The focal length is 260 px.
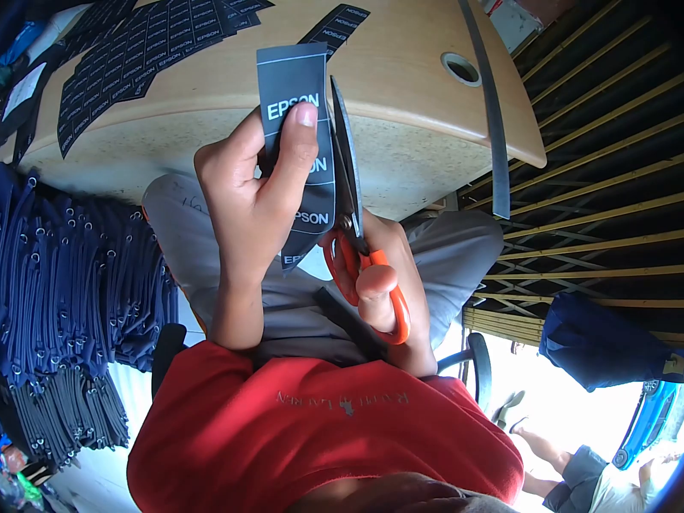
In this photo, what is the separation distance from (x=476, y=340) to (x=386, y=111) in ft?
1.42

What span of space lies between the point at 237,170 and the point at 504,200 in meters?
0.28

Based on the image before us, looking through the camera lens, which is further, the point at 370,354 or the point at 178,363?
the point at 370,354

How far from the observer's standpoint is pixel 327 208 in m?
0.17

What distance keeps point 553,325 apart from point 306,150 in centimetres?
67.0

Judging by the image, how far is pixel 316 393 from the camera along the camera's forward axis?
0.29m

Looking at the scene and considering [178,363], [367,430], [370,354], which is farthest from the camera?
[370,354]

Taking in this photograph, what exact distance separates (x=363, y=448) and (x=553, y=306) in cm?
62.1

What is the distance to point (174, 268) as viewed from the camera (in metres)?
0.39

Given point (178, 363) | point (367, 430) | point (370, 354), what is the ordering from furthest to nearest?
point (370, 354), point (178, 363), point (367, 430)

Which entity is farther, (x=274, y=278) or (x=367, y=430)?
(x=274, y=278)

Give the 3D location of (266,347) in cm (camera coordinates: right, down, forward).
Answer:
(-11.3, 13.8, 37.0)

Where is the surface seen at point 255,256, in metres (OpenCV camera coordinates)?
(-0.058, 0.000, 0.171)

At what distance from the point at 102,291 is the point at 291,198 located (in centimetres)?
73.5

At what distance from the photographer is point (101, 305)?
484mm

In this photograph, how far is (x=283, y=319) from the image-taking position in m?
0.39

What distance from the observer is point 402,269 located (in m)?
0.19

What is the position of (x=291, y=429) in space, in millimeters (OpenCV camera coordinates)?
(-46, 166, 210)

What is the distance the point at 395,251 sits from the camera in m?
0.19

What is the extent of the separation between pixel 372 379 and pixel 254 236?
0.25 m

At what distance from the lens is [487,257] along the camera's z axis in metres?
0.48

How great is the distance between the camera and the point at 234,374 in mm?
281
